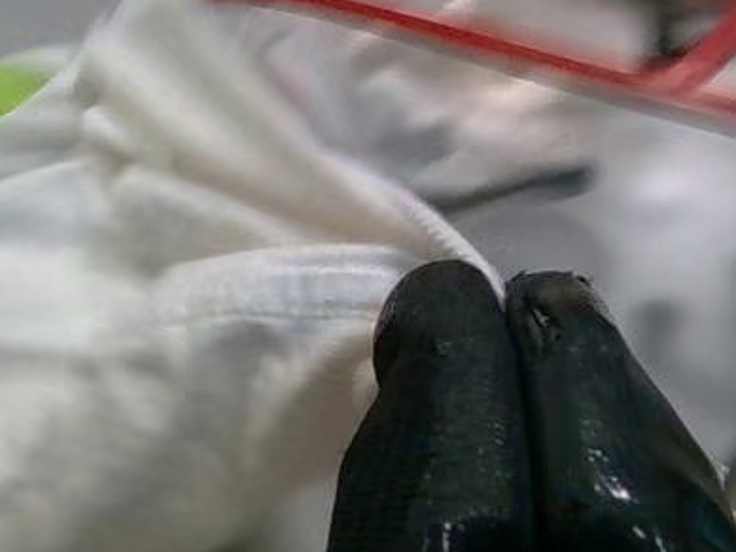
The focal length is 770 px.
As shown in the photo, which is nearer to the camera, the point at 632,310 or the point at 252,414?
the point at 252,414

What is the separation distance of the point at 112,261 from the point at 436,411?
0.567 ft

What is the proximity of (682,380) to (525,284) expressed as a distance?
0.515 feet

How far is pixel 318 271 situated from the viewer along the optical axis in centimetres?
10.6

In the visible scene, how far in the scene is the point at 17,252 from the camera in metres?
0.237

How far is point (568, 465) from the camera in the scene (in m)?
0.061

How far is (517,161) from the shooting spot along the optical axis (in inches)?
11.64

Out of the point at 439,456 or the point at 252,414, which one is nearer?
the point at 439,456

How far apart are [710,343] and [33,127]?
0.246 meters

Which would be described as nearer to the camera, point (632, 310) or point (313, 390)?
point (313, 390)

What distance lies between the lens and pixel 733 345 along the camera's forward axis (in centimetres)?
22.3

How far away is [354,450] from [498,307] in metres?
0.025

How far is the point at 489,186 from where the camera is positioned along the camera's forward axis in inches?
11.49

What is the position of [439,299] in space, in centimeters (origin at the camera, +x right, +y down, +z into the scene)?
(0.8, 0.2, 8.1)

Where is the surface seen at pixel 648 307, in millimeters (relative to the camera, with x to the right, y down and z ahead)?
(91, 10, 242)

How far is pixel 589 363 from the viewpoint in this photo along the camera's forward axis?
0.069 metres

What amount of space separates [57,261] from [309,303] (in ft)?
0.487

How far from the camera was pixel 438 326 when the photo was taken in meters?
0.075

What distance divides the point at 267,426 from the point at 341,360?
2.1 cm

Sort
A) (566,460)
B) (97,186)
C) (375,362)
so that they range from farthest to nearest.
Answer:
1. (97,186)
2. (375,362)
3. (566,460)

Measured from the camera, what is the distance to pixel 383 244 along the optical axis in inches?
4.18

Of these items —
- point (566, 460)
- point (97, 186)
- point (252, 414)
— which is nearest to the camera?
point (566, 460)

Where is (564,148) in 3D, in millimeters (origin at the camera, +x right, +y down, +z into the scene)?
(80, -52, 301)
